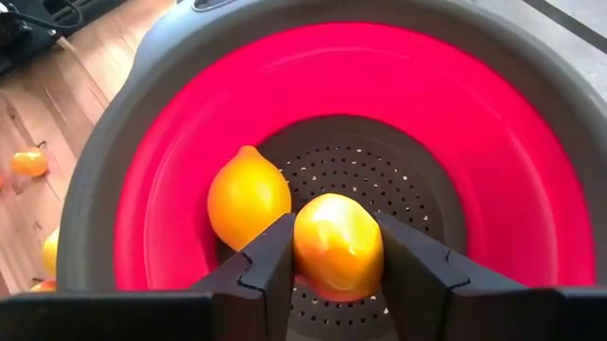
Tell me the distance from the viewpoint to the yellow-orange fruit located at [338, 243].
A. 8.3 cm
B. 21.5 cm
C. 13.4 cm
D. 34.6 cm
A

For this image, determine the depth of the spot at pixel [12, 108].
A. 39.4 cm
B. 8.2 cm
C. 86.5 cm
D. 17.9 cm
A

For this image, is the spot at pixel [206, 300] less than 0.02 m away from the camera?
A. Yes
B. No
B

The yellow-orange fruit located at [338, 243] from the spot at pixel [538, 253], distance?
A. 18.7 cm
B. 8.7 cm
B

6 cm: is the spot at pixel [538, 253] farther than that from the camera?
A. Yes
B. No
A

